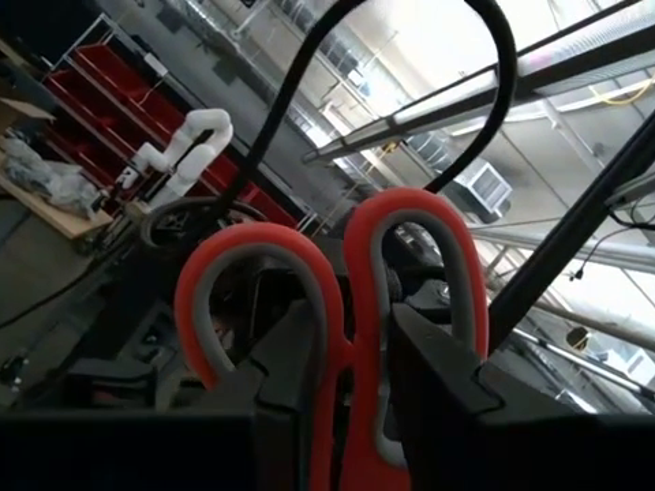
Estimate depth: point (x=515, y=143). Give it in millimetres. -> 3628 millimetres
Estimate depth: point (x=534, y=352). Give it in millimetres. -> 5118 millimetres
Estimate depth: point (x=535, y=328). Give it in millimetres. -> 4931 millimetres
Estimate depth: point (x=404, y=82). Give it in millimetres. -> 3856 millimetres
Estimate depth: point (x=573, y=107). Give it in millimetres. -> 2705 millimetres
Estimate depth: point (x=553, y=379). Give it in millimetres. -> 5004 millimetres
